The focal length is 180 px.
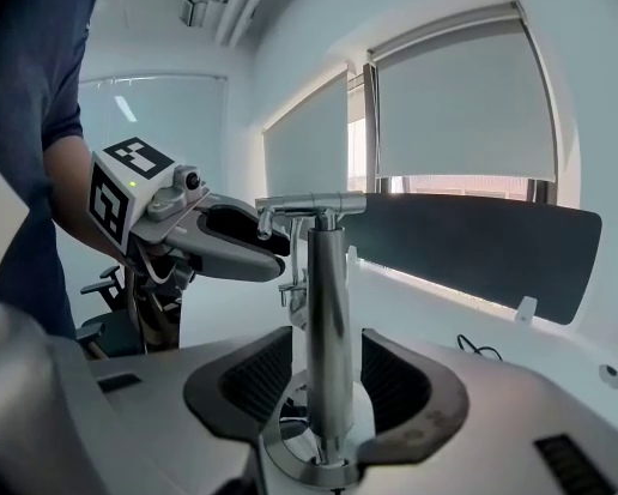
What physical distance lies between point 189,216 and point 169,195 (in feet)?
0.09

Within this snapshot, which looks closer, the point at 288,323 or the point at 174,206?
the point at 174,206

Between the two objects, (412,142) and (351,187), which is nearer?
(412,142)

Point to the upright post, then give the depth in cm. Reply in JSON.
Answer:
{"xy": [328, 337], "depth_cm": 10.0}

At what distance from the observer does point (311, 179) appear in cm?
115.4

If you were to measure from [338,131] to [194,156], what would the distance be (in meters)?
1.46

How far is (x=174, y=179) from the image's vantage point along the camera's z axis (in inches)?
5.81

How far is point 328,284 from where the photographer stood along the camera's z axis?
0.10 meters

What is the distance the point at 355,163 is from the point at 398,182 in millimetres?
257

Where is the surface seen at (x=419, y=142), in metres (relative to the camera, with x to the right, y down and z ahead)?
(0.442, -0.434, 0.590)

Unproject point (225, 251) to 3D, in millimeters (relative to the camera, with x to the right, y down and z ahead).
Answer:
(-68, 3, 144)

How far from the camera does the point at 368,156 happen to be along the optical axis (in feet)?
2.69

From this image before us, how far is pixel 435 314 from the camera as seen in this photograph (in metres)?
0.33

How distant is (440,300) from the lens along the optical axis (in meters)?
0.38

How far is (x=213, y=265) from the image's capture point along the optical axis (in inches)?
5.78

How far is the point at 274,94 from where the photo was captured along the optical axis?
46.19 inches

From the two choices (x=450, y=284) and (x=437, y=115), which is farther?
(x=437, y=115)

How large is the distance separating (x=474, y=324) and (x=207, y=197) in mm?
511
